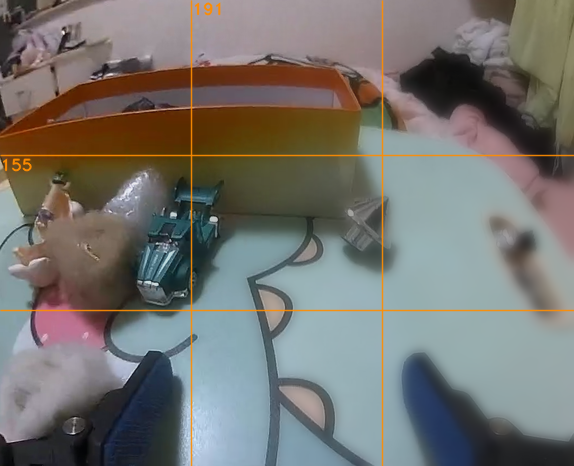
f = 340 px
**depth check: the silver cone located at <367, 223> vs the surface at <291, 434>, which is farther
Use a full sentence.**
Checking the silver cone located at <367, 223> against the surface at <291, 434>, the farther from the camera turns out to be the silver cone located at <367, 223>.

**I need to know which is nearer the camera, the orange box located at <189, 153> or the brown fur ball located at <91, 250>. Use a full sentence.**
Between the orange box located at <189, 153> and the brown fur ball located at <91, 250>, the lens is nearest to the brown fur ball.

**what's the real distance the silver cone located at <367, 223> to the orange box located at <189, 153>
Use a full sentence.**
Measured point to point, the silver cone located at <367, 223> and the orange box located at <189, 153> are 9.9 cm apart.

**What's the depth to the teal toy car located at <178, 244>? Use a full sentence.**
The camera is separated from the teal toy car located at <178, 244> by 14.5 cm.

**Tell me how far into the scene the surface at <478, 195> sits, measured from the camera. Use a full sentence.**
Judging by eye, the surface at <478, 195> is 23.5 cm from the camera.

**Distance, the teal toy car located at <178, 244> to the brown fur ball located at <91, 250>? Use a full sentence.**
The distance of the teal toy car located at <178, 244> from the brown fur ball located at <91, 250> is about 4.0 cm.

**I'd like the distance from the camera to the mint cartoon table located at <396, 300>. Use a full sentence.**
Along the camera's viewing axis, the mint cartoon table located at <396, 300> is 15.0 cm out.

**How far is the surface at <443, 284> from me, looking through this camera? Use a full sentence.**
Judging by eye, the surface at <443, 284> is 15.8 cm from the camera.

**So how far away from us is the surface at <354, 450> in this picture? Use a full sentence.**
The picture puts the surface at <354, 450> at a depth of 9.5 cm.

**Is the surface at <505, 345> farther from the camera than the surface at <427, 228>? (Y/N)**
N.

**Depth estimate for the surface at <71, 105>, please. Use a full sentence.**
From the lens, the surface at <71, 105> is about 24.8 cm away.

